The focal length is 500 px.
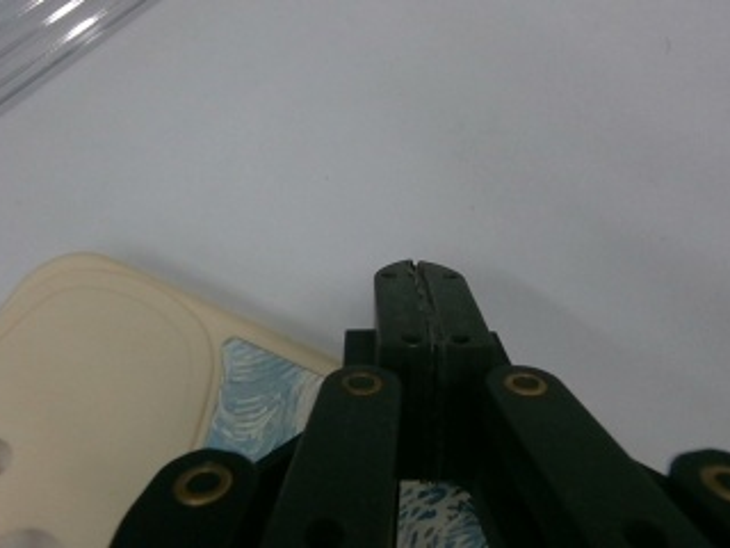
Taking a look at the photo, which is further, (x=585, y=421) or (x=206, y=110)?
(x=206, y=110)

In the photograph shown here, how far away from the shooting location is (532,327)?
11.7 cm

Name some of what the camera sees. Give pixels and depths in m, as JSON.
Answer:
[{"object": "cream phone case", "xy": [62, 377], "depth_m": 0.117}]

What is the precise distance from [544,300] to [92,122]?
0.446 ft

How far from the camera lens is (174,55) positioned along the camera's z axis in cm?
15.4

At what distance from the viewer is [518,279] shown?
0.399 feet

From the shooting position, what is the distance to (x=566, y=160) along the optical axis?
5.23 inches

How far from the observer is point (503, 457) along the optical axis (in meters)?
0.064

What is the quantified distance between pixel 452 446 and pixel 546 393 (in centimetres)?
1.7

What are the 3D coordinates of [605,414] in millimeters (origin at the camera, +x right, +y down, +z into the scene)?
(54, 31, 109)

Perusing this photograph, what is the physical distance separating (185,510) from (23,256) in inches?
4.35

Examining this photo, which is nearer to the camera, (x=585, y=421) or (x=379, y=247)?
(x=585, y=421)

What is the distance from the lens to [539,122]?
13.8 cm

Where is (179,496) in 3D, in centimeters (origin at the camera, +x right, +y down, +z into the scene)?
(-2.0, 2.4, 5.4)

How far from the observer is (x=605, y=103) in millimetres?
139

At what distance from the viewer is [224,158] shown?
0.139 metres

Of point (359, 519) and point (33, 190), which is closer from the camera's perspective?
point (359, 519)

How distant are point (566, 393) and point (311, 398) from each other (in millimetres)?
45
